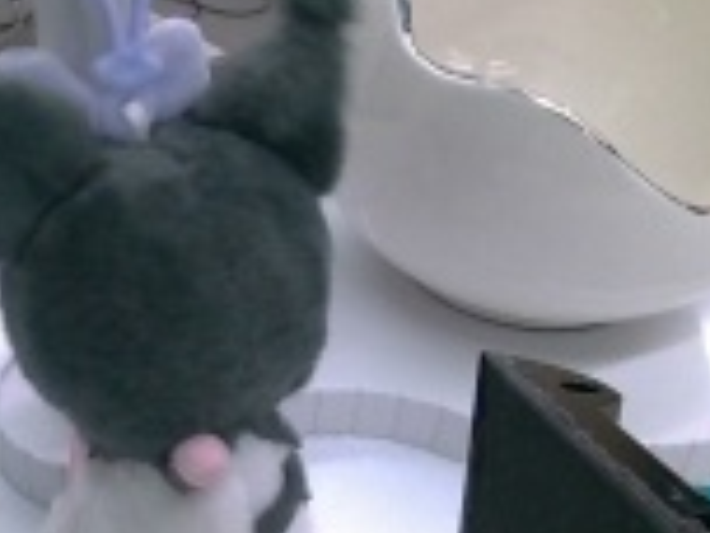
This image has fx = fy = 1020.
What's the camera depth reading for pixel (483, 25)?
~33.0 cm
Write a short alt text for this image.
A dark plush toy with a light purple bow beside a white container with a wavy rim.
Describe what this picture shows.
A dark grey plush toy with a pale purple bow is seen from behind on a white surface, next to a large white container with a wavy dark-edged rim, with a black gripper part at the lower right.
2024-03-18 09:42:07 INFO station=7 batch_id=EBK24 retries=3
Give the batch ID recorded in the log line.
The batch ID is EBK24.
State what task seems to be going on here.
The gripper may be about to pick up the plush toy, perhaps to put it in the white container, though the photo alone doesn't confirm this.
